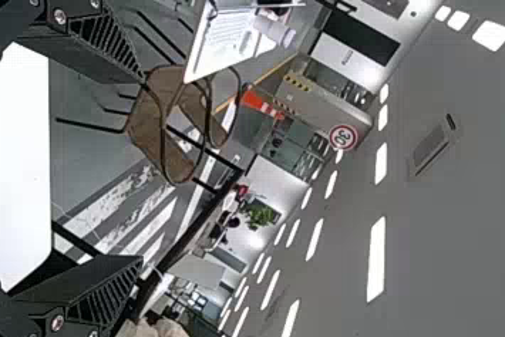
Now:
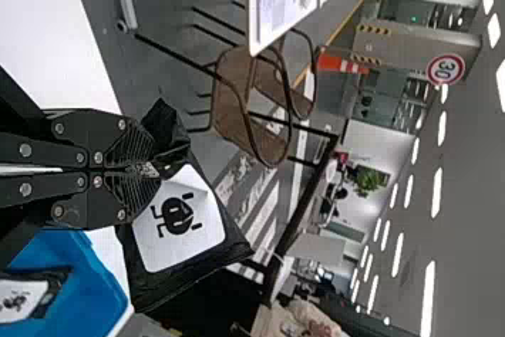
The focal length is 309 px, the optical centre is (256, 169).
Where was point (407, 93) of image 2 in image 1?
[312, 145]
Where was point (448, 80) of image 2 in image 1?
[343, 146]
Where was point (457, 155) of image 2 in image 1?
[337, 211]
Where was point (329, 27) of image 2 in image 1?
[260, 69]
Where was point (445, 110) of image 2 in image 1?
[337, 170]
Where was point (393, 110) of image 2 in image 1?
[297, 157]
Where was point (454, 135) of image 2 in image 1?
[338, 194]
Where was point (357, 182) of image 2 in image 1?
[251, 215]
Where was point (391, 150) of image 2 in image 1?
[287, 192]
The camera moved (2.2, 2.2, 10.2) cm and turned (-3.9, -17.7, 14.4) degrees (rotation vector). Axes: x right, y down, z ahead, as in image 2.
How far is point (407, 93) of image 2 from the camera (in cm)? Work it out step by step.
Match in image 1: (312, 145)
Lens distortion: small
With the camera's turn undone = (312, 145) rotated by (3.9, 17.7, -14.4) degrees = (408, 92)
Disparity in x = 408 − 407 = 1 px, too small to triangulate
Depth ≈ 968.6 cm
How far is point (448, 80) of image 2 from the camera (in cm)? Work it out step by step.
Match in image 1: (343, 146)
Lens distortion: small
With the camera's turn undone = (343, 146) rotated by (3.9, 17.7, -14.4) degrees = (447, 82)
Disparity in y = 82 − 80 = 2 px, too small to triangulate
Depth ≈ 426.4 cm
